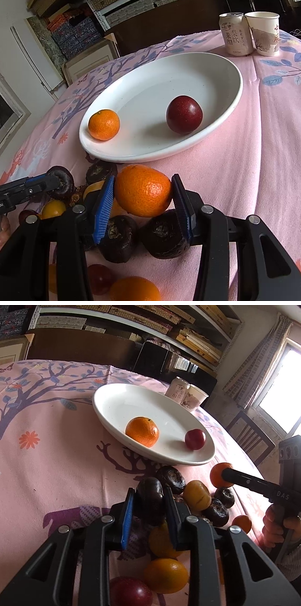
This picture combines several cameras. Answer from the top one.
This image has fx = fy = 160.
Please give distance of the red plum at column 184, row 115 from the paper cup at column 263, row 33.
245mm
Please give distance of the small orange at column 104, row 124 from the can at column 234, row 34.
294mm
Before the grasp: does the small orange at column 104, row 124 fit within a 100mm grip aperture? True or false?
True
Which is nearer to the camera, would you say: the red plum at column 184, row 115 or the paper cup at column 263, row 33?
The red plum
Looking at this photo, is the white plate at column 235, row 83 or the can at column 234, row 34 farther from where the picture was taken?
The can
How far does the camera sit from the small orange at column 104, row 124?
216mm
